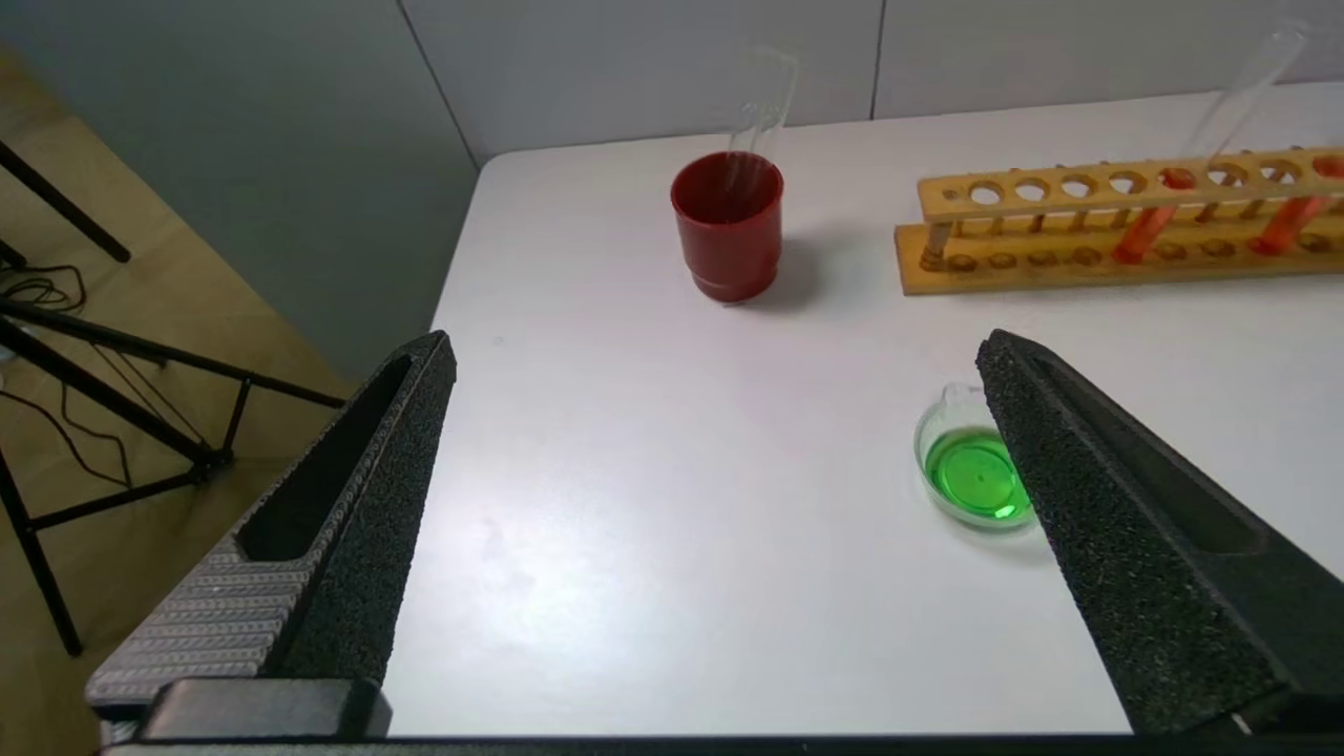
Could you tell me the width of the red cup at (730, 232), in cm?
approximately 7.3 cm
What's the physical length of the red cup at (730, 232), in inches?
approximately 4.4 in
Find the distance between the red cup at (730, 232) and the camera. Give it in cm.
approximately 46.9 cm
